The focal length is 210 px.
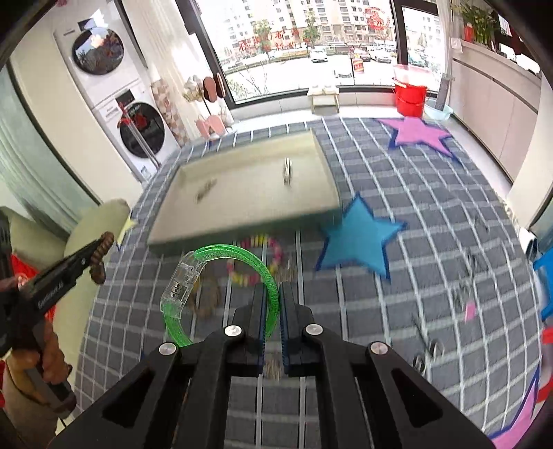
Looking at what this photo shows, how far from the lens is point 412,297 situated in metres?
0.185

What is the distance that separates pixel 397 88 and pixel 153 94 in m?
2.093

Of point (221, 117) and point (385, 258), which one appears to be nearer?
point (385, 258)

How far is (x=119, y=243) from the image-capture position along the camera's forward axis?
0.374 metres

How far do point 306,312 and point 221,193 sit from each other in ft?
1.003

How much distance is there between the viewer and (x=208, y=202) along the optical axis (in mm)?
354

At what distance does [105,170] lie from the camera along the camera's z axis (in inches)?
32.06

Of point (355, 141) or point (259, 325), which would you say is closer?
point (259, 325)

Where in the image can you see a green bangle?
(221, 254)

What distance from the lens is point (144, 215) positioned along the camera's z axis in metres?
0.399

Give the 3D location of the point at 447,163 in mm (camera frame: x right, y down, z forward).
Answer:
(326, -134, 275)

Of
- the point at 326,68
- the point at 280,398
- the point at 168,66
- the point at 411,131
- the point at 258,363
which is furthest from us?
the point at 326,68

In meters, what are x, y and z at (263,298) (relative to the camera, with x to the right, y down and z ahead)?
(-0.004, 0.032, 0.105)

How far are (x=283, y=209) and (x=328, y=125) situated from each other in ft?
0.875

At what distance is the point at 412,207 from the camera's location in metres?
0.247

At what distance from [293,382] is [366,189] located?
269 millimetres

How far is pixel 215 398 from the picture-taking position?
0.043 metres

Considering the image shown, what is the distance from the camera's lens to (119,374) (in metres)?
0.202
